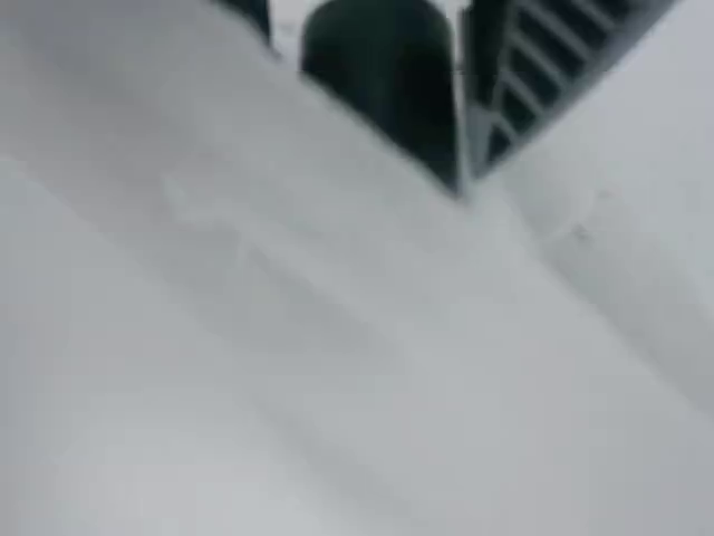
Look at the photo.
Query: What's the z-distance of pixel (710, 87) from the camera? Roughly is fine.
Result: 0.11 metres.
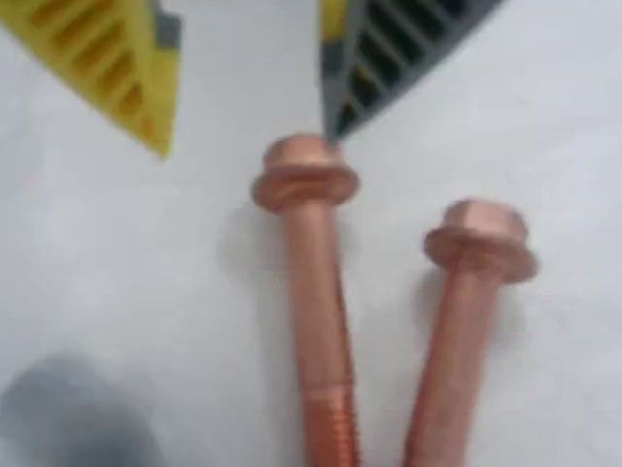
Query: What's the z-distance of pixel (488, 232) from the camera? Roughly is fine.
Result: 0.15 metres.
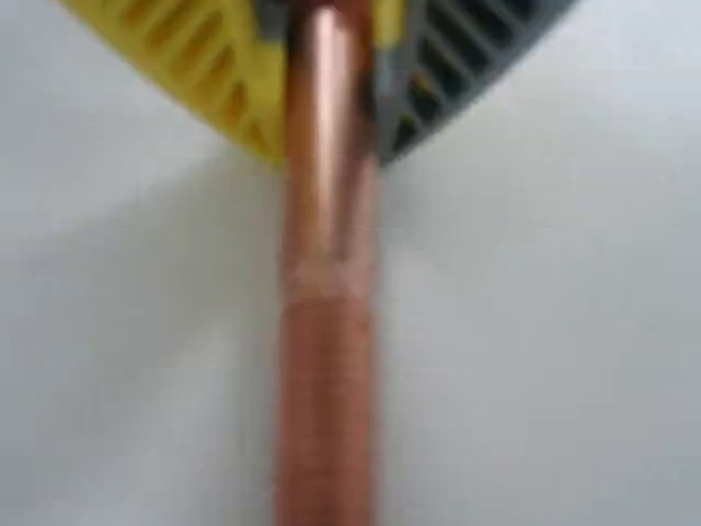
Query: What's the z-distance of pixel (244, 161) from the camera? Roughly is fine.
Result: 0.12 metres.
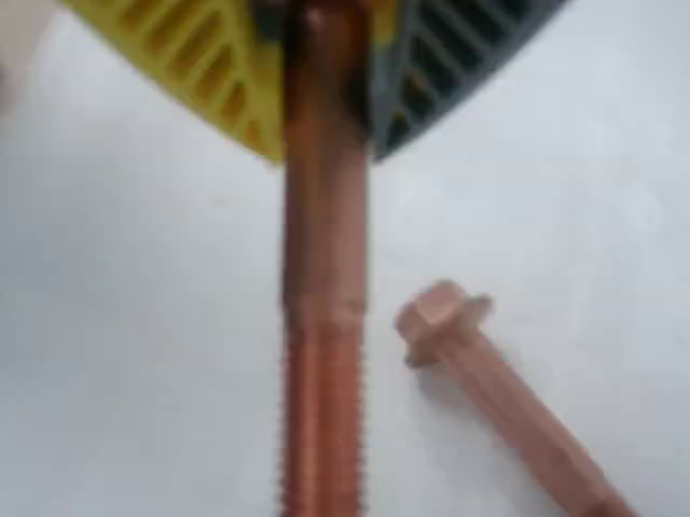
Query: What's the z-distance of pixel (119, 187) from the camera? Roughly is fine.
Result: 0.21 metres.
